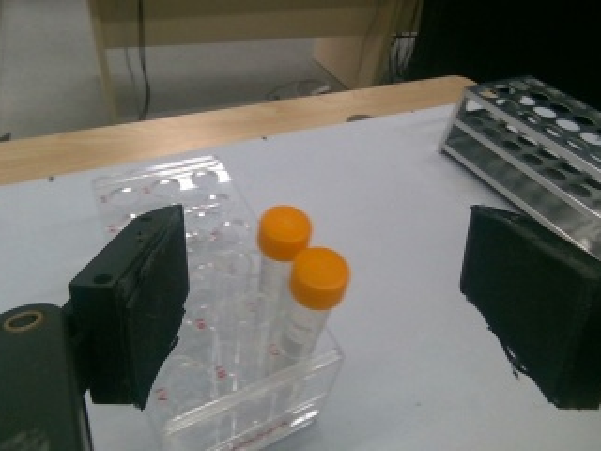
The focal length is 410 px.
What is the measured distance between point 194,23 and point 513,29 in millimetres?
992

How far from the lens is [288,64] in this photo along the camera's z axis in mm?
2210

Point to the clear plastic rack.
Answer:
[169, 188]

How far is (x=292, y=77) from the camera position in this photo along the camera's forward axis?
2.101 meters

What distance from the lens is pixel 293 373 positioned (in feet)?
0.548

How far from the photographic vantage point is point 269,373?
0.545 ft

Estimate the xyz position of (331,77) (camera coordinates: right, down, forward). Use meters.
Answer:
(0.162, -0.777, 2.156)

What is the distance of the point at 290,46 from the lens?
2.418 m

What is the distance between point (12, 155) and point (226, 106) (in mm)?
1500

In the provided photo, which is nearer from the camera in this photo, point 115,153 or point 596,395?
point 596,395

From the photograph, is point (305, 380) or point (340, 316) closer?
point (305, 380)

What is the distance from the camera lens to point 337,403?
0.232 metres

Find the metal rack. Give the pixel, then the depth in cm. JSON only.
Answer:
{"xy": [564, 141], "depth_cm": 33.7}

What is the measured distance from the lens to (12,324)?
0.060 m

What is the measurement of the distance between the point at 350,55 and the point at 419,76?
1.802 ft

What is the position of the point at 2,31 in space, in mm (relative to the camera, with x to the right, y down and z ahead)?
(-1600, -1046, 2108)

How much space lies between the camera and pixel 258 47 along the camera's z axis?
7.651 ft

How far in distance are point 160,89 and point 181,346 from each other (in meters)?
1.898
